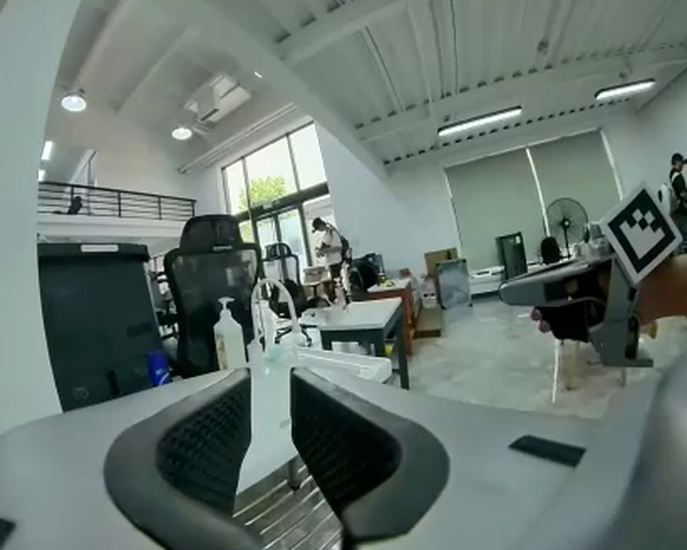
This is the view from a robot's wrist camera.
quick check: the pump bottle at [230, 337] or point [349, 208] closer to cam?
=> the pump bottle at [230, 337]
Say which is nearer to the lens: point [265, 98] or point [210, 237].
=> point [210, 237]
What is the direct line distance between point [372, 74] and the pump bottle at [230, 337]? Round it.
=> 9 ft
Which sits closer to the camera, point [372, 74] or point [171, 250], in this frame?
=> point [171, 250]
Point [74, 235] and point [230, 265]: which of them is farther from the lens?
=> point [74, 235]
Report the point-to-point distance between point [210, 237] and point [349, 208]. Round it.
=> 16 ft
